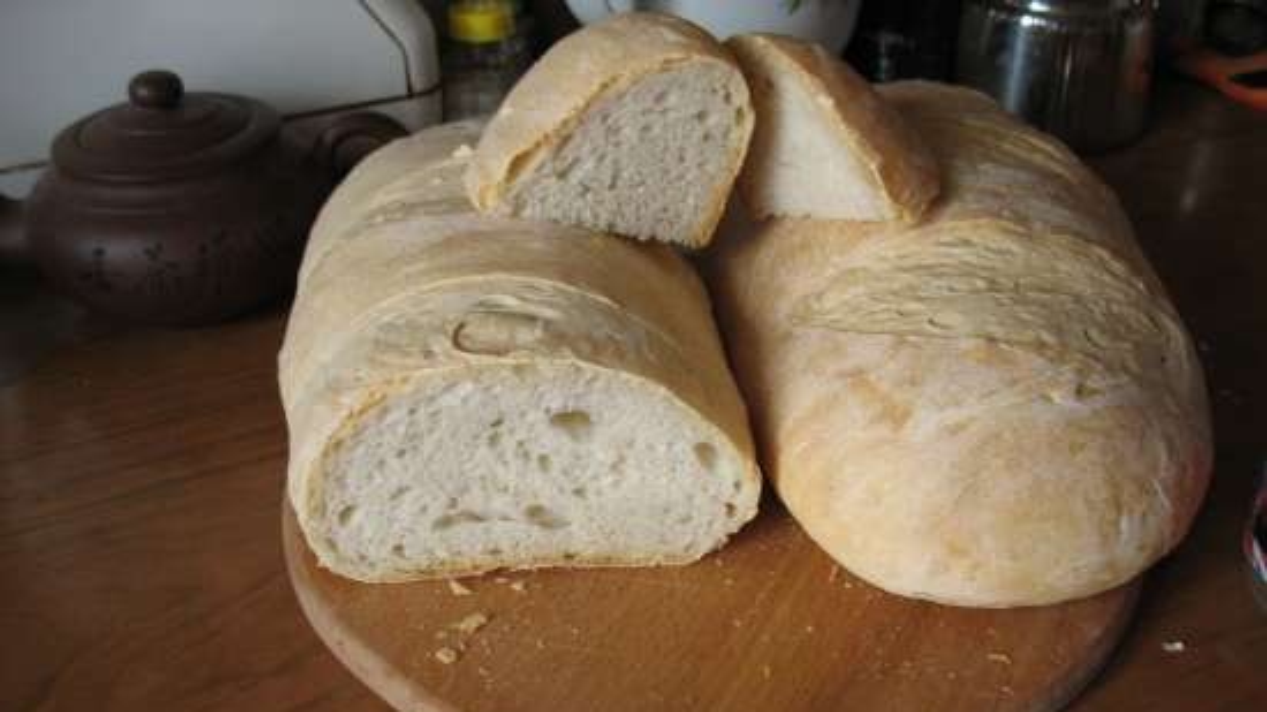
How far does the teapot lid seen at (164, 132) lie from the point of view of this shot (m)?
roughly 0.688 m
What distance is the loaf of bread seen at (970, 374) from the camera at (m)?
roughly 0.560 m
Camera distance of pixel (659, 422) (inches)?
roughly 22.2 in
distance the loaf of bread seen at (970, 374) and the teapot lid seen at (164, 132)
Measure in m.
roughly 0.325 m
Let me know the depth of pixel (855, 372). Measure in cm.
roughly 57.8 cm
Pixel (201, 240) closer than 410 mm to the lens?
no
